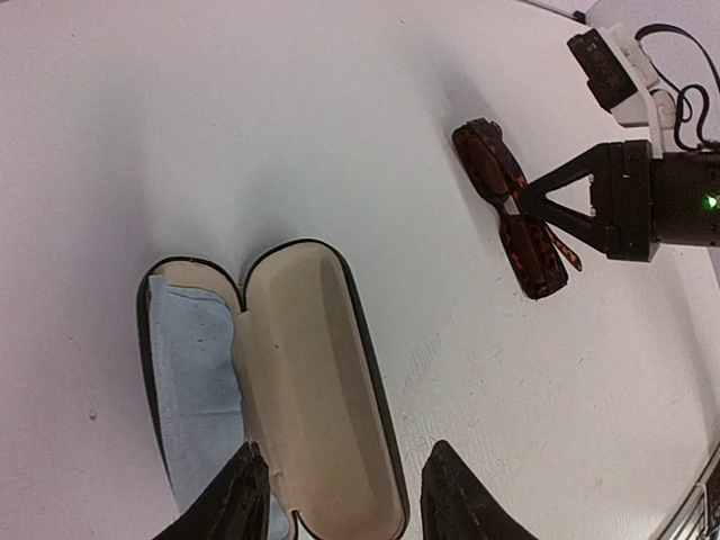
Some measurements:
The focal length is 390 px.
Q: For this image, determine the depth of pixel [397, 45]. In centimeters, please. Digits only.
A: 30.4
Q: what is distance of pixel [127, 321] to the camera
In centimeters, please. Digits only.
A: 18.0
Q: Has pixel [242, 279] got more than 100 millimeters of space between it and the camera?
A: Yes.
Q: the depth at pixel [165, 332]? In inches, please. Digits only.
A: 5.5
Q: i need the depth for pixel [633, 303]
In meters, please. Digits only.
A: 0.312
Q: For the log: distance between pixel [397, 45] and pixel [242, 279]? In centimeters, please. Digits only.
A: 24.7
